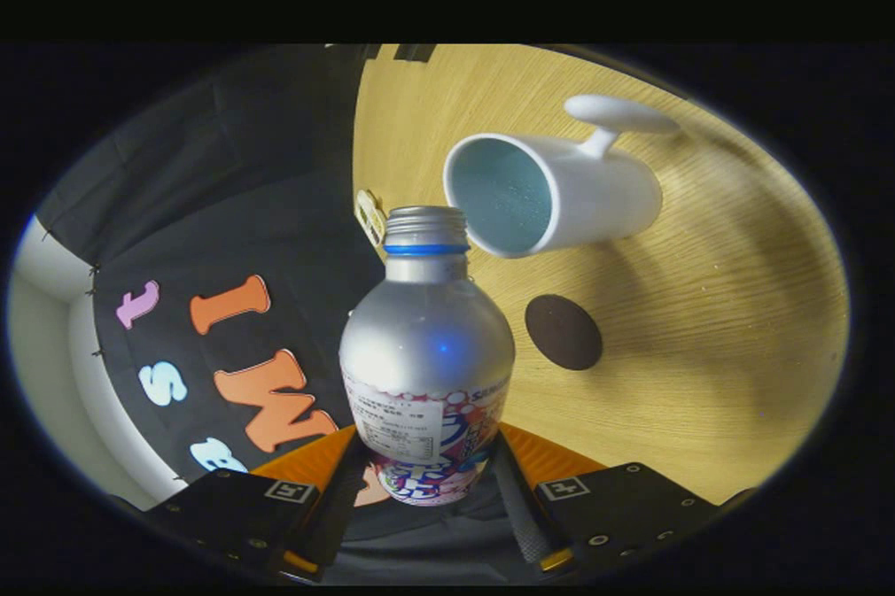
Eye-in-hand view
From the camera's viewpoint, the closer of the dark brown round coaster located at x=563, y=329 and the white cup located at x=566, y=198 is the white cup.
To grasp the silver bottle located at x=429, y=338, the gripper must open about 5.9 cm.
In this image, the depth of the silver bottle located at x=429, y=338 is roughly 8.4 cm.
The real-world distance between the white cup located at x=566, y=198 and the silver bottle located at x=429, y=338 is approximately 7.0 cm.
